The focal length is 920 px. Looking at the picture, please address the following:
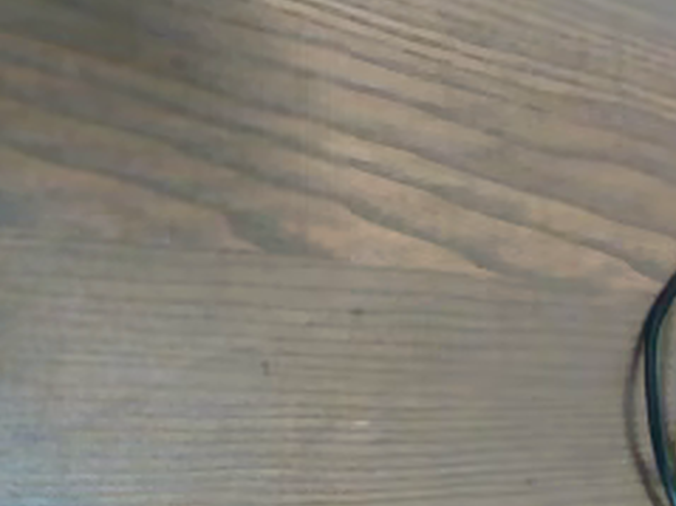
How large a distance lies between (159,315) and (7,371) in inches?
1.78

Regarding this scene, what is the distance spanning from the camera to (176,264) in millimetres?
279

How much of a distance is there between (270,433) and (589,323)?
0.470 feet

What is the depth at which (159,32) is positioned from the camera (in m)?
0.287

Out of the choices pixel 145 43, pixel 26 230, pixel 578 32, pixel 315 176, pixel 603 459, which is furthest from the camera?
pixel 578 32

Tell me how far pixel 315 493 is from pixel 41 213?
11.9cm

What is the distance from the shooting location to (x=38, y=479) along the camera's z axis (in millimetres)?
251

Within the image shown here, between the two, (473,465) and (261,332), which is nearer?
(261,332)

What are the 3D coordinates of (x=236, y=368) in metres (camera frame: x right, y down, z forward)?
(-0.031, 0.035, 0.284)

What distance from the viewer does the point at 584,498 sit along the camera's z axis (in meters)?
0.347

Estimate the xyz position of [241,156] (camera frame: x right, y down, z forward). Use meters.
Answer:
(-0.031, -0.031, 0.295)

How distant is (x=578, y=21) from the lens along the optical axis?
384 millimetres

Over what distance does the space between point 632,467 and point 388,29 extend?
19.3cm

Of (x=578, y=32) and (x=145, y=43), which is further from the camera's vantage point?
(x=578, y=32)

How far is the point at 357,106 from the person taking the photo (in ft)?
1.053

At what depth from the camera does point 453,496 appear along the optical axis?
1.043ft

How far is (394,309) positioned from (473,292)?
35 mm

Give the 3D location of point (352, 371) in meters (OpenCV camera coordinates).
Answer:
(0.005, 0.038, 0.305)

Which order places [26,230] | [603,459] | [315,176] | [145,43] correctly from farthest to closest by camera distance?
[603,459]
[315,176]
[145,43]
[26,230]

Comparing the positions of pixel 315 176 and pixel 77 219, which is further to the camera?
pixel 315 176

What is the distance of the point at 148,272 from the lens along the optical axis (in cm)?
27.4

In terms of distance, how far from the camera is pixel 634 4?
1.327 feet
